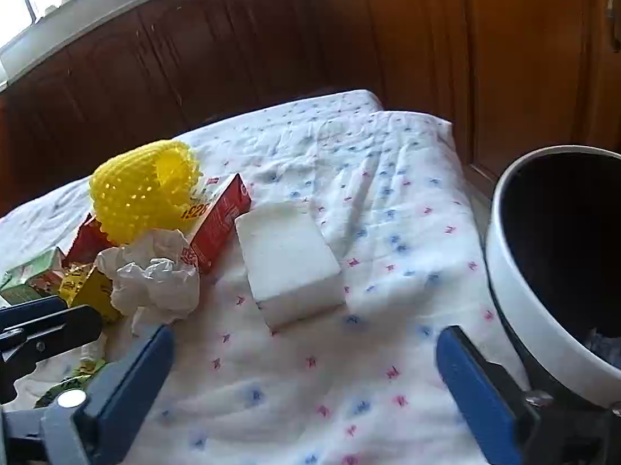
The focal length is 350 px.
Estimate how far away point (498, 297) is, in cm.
16.0
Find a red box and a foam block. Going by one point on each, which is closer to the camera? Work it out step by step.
Red box: pixel (221, 222), depth ≈ 25.9 cm
Foam block: pixel (290, 267), depth ≈ 18.6 cm
Depths: 18.6 < 25.9
Closer to the camera: foam block
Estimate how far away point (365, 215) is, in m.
0.25
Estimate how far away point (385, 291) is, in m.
0.19
